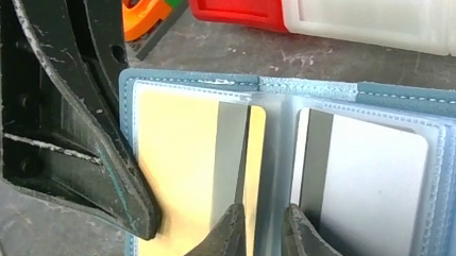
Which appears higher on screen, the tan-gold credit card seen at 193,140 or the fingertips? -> The tan-gold credit card seen at 193,140
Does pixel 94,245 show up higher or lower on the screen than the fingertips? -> Lower
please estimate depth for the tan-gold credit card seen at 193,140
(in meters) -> 0.165 metres
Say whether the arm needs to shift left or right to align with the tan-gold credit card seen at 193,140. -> Left
